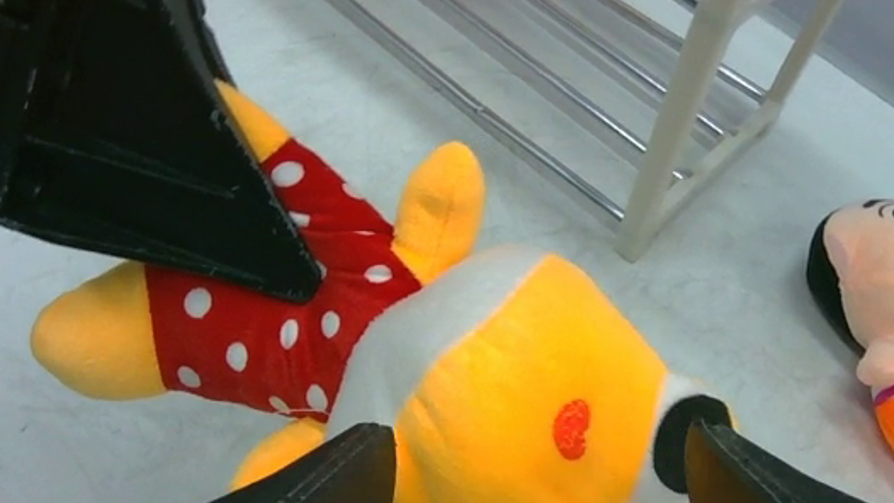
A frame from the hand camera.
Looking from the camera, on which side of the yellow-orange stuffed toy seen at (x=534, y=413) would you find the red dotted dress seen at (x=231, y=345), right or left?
left
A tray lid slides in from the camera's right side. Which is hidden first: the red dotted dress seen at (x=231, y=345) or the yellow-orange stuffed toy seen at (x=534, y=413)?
the yellow-orange stuffed toy
